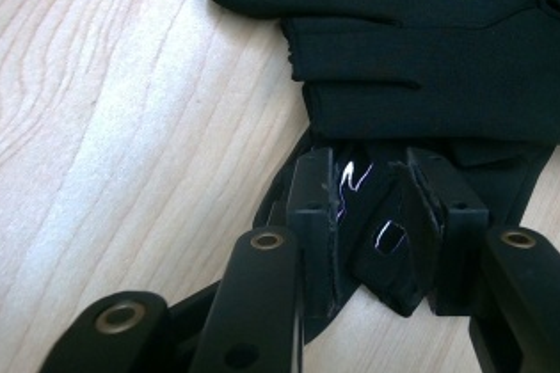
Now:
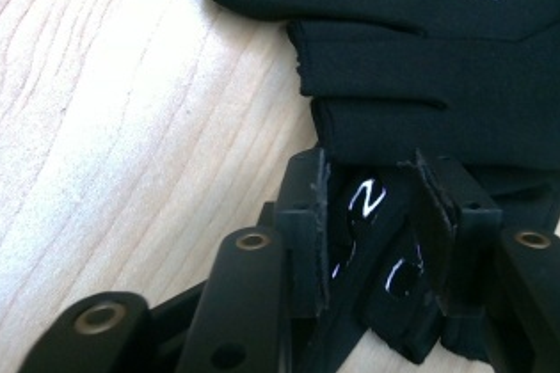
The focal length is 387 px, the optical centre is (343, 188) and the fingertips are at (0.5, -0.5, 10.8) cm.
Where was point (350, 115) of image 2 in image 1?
[335, 96]
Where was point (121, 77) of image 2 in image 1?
[141, 73]
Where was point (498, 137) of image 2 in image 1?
[469, 111]
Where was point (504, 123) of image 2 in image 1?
[474, 98]
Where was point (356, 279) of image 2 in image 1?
[348, 240]
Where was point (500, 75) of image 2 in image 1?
[469, 57]
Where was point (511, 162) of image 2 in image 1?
[481, 132]
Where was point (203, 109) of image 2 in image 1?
[211, 98]
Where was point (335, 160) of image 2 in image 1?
[326, 136]
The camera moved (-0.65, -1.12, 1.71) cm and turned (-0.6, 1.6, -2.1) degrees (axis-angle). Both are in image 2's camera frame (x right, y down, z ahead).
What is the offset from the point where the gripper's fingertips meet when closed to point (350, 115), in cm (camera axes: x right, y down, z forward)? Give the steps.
Same point in image 1: (335, 96)
Lens distortion: small
Corrected for the turn = (335, 96) rotated by (0.6, -1.6, 2.1) degrees = (328, 91)
Disparity in y = 91 - 115 = -24 px
Pixels from centre = 91 - 188 = -97 px
Depth = (focal length · move down - pixels from centre · move ahead) / disparity = (387 · (-1.12) - (-97) · 1.71) / (-24) = (-433.44 - (-165.87)) / (-24) = -267.57 / (-24) = 11.1 cm
Right of the camera = (x - centre x) · depth / focal length = (350 - 343) · 11.1 / 387 = 0.2 cm
Down from the camera = (y - centre y) · depth / focal length = (115 - 188) · 11.1 / 387 = -2.1 cm
From the fingertips = (right, down, depth) - fingertips = (0.2, -2.1, 11.1) - (0.5, -0.5, 10.8) = (-0.3, -1.6, 0.3) cm
Between the fingers? maybe
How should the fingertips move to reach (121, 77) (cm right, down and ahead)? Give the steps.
Same point in image 1: (141, 73)
Lens distortion: small
Corrected for the turn = (141, 73) rotated by (0.6, -1.6, 2.1) degrees = (131, 59)
Disparity in y = 59 - 77 = -18 px
Pixels from centre = 59 - 188 = -129 px
Depth = (focal length · move down - pixels from centre · move ahead) / disparity = (387 · (-1.12) - (-129) · 1.71) / (-18) = (-433.44 - (-220.59)) / (-18) = -212.85 / (-18) = 11.8 cm
Right of the camera = (x - centre x) · depth / focal length = (121 - 343) · 11.8 / 387 = -6.8 cm
Down from the camera = (y - centre y) · depth / focal length = (77 - 188) · 11.8 / 387 = -3.4 cm
From the fingertips = (right, down, depth) - fingertips = (-6.8, -3.4, 11.8) - (0.5, -0.5, 10.8) = (-7.3, -2.9, 1.0) cm
Between the fingers? no
